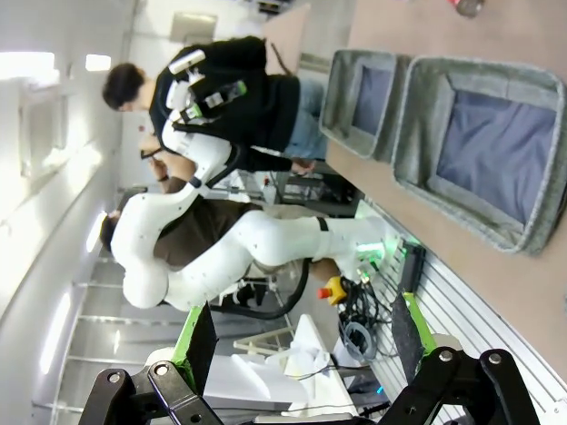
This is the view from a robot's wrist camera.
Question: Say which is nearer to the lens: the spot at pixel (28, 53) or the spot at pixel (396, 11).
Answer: The spot at pixel (396, 11), by the look of it.

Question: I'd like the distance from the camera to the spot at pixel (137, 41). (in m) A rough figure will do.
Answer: I'd say 4.9 m.

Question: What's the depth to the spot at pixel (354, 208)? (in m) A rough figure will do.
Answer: The spot at pixel (354, 208) sits about 2.2 m away.

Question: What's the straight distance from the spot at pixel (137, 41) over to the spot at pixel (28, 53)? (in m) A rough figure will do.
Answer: About 3.7 m.

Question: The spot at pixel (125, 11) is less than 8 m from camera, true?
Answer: Yep.

